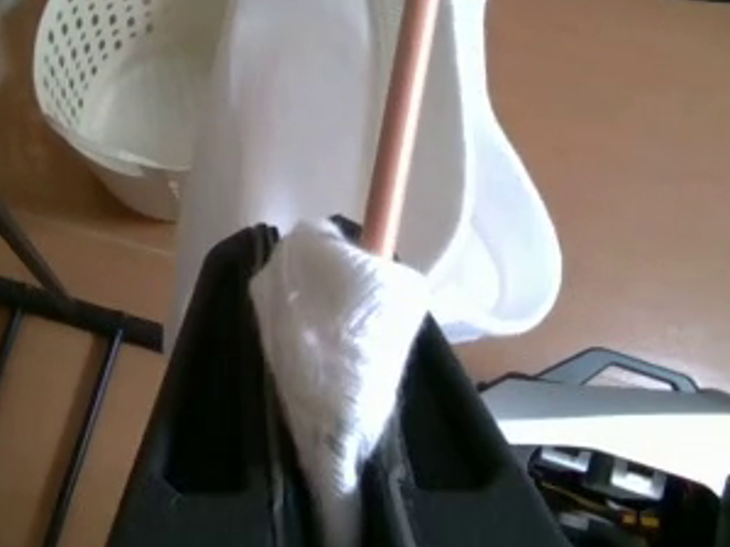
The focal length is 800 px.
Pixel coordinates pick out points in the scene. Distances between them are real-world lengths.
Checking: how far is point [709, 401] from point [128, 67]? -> approx 3.3 feet
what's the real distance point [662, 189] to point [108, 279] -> They're about 3.0 feet apart.
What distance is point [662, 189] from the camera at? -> Roughly 4.5 feet.
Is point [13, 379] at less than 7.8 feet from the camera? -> Yes
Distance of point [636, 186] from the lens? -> It's roughly 4.5 feet from the lens.
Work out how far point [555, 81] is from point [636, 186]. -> Close to 0.7 feet.
